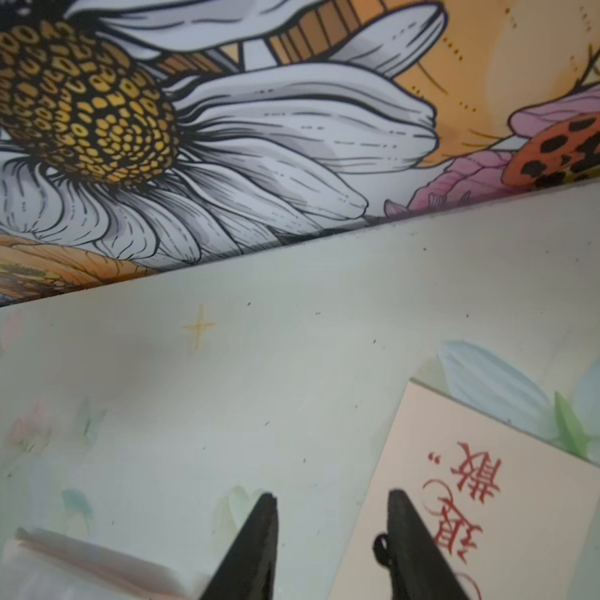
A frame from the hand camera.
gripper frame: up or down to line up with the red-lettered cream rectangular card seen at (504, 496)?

Go down.

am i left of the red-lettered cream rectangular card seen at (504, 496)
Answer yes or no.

yes

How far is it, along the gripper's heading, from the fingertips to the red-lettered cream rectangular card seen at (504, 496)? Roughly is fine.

Close to 0.05 m.

